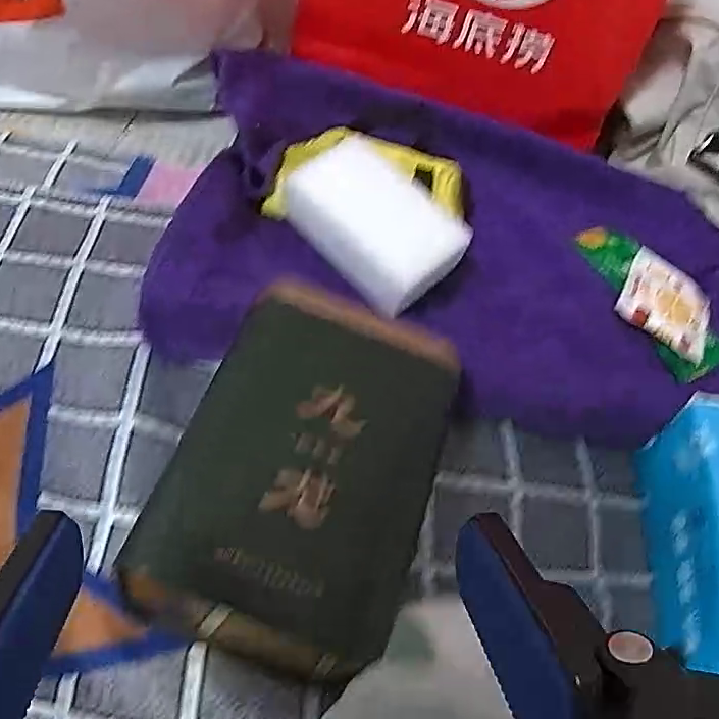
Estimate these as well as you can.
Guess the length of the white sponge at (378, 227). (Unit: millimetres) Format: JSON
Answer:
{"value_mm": 81}
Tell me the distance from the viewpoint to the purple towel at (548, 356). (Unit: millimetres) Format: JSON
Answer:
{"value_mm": 274}
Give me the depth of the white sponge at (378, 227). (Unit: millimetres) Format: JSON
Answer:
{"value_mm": 272}
